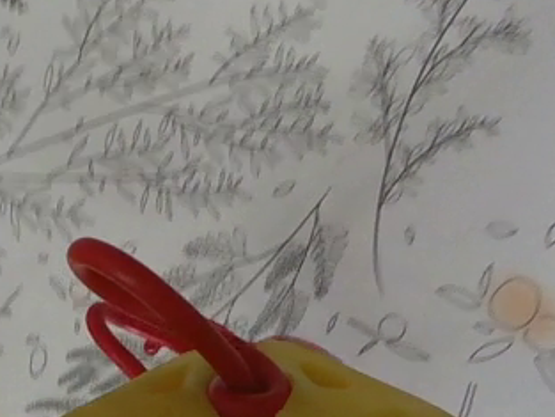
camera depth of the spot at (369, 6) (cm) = 17.6
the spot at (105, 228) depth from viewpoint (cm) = 19.0
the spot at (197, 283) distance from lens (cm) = 18.7
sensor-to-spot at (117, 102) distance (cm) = 18.7
